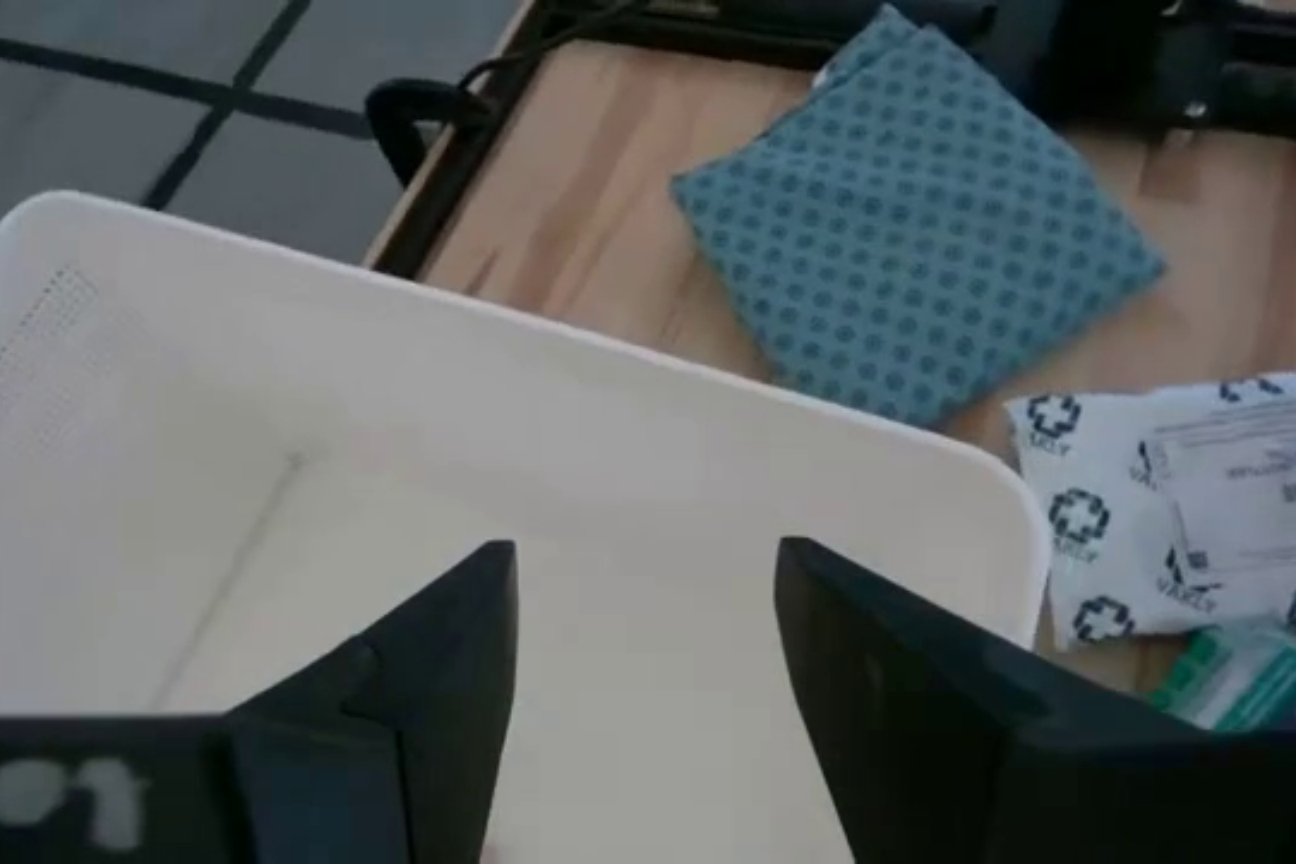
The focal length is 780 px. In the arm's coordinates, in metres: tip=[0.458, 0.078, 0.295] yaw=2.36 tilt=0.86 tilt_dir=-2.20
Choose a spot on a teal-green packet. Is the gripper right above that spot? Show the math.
Teal-green packet: at (1246, 682)
Where the gripper would land: (717, 776)
Offset right in the image ≈ 0.209 m
Offset up in the image ≈ 0.025 m
Image right, in the arm's axes = (cos(yaw), sin(yaw)) = (cos(2.36), sin(2.36)) = (-0.710, 0.704)
Image up, in the arm's axes = (-sin(yaw), cos(yaw)) = (-0.704, -0.710)
Move = offset right × image right + offset up × image up = 0.209 × (-0.710, 0.704) + 0.025 × (-0.704, -0.710) = (-0.166, 0.129) m
Goal = tip + move = (0.458, 0.078) + (-0.166, 0.129) = (0.292, 0.207) m
Distance to move = √((-0.166)² + 0.129²) = 0.210 m
Lined up (within 0.02 m)? 0.210 ≥ 0.02, so no
